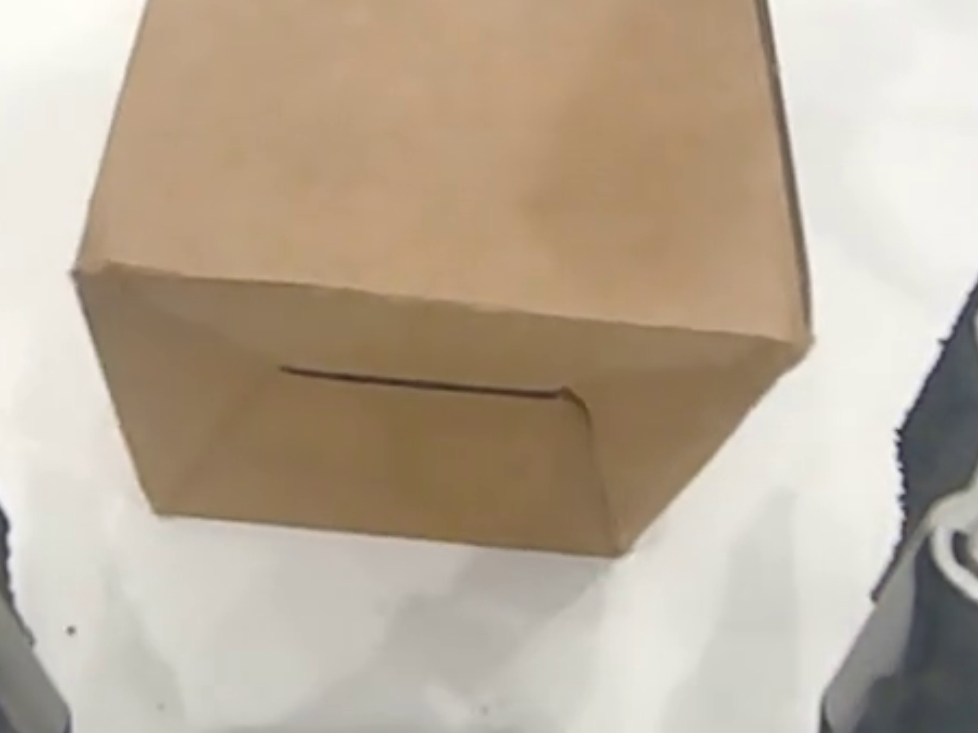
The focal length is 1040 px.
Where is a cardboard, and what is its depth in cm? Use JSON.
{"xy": [439, 243], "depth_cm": 11.2}
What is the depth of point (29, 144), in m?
0.210
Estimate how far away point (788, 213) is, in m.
0.119
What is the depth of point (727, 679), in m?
0.165
